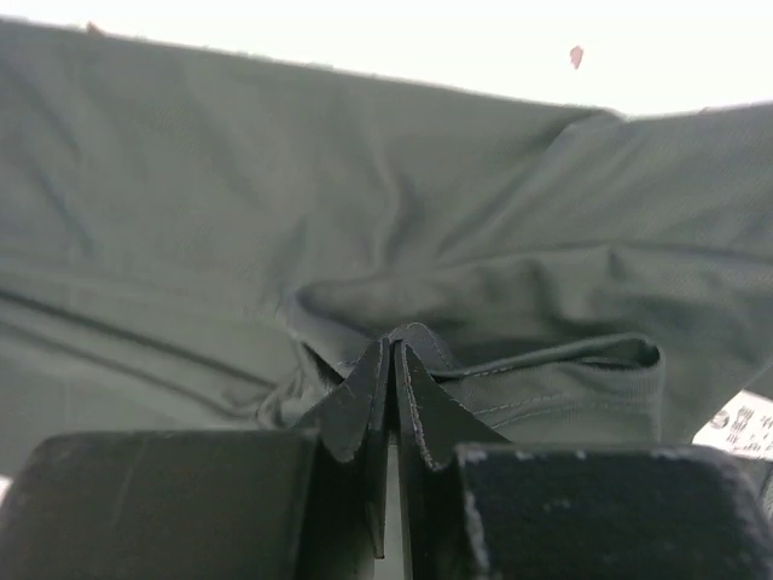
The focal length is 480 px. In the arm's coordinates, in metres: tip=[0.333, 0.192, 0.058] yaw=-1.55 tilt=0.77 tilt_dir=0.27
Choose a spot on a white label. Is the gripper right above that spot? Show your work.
White label: at (739, 429)
Going straight down, the gripper lands at: (417, 328)
Error right in the picture ~ 0.121 m
Error up in the picture ~ -0.035 m
Picture right, in the arm's axes = (cos(yaw), sin(yaw)) = (cos(-1.55), sin(-1.55)) = (0.021, -1.000)
Picture up, in the arm's axes = (-sin(yaw), cos(yaw)) = (1.000, 0.021)
Move = error right * picture right + error up * picture up = 0.121 * (0.021, -1.000) + (-0.035) * (1.000, 0.021) = (-0.032, -0.122) m
New position = tip + move = (0.333, 0.192) + (-0.032, -0.122) = (0.301, 0.070) m
Distance to move = sqrt((-0.032)**2 + (-0.122)**2) = 0.126 m
Lined up (within 0.02 m)? 0.126 >= 0.02, so no
